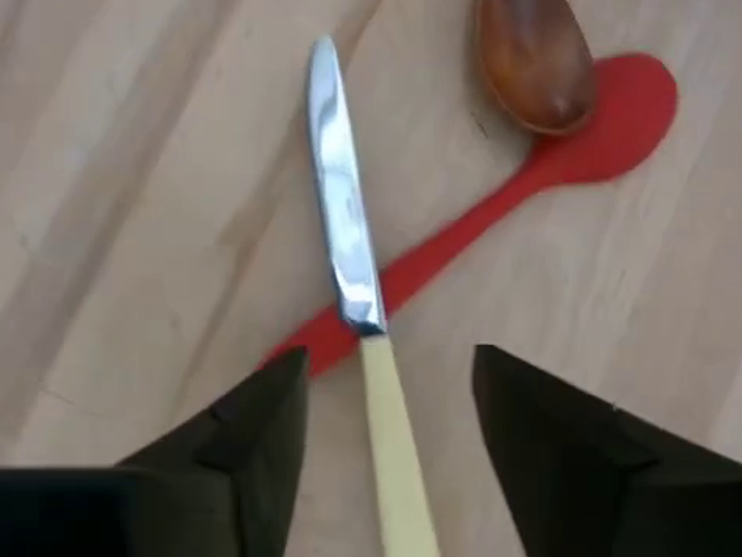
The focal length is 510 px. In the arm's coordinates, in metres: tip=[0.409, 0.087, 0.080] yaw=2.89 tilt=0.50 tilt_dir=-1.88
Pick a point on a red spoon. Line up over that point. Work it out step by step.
Red spoon: at (524, 192)
Spot straight below the gripper: (363, 361)
Error right in the image ≈ 0.059 m
Error up in the image ≈ 0.062 m
Image right, in the arm's axes = (cos(yaw), sin(yaw)) = (cos(2.89), sin(2.89)) = (-0.969, 0.249)
Image up, in the arm's axes = (-sin(yaw), cos(yaw)) = (-0.249, -0.969)
Move = error right × image right + error up × image up = 0.059 × (-0.969, 0.249) + 0.062 × (-0.249, -0.969) = (-0.073, -0.045) m
Target = tip + move = (0.409, 0.087) + (-0.073, -0.045) = (0.336, 0.042) m
Length of the move = √((-0.073)² + (-0.045)²) = 0.086 m
Already lined up (within 0.02 m)? 0.086 ≥ 0.02, so no
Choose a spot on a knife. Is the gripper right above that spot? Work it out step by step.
Knife: at (357, 308)
Spot straight below the gripper: (363, 361)
Error right in the image ≈ -0.003 m
Error up in the image ≈ 0.019 m
Image right, in the arm's axes = (cos(yaw), sin(yaw)) = (cos(2.89), sin(2.89)) = (-0.969, 0.249)
Image up, in the arm's axes = (-sin(yaw), cos(yaw)) = (-0.249, -0.969)
Move = error right × image right + error up × image up = -0.003 × (-0.969, 0.249) + 0.019 × (-0.249, -0.969) = (-0.002, -0.019) m
Target = tip + move = (0.409, 0.087) + (-0.002, -0.019) = (0.407, 0.068) m
Length of the move = √((-0.002)² + (-0.019)²) = 0.019 m
Lined up (within 0.02 m)? 0.019 < 0.02, so yes
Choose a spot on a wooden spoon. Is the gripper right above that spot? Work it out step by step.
Wooden spoon: at (535, 61)
Spot straight below the gripper: (363, 361)
Error right in the image ≈ 0.060 m
Error up in the image ≈ 0.106 m
Image right, in the arm's axes = (cos(yaw), sin(yaw)) = (cos(2.89), sin(2.89)) = (-0.969, 0.249)
Image up, in the arm's axes = (-sin(yaw), cos(yaw)) = (-0.249, -0.969)
Move = error right × image right + error up × image up = 0.060 × (-0.969, 0.249) + 0.106 × (-0.249, -0.969) = (-0.085, -0.088) m
Target = tip + move = (0.409, 0.087) + (-0.085, -0.088) = (0.324, -0.001) m
Length of the move = √((-0.085)² + (-0.088)²) = 0.122 m
Lined up (within 0.02 m)? 0.122 ≥ 0.02, so no
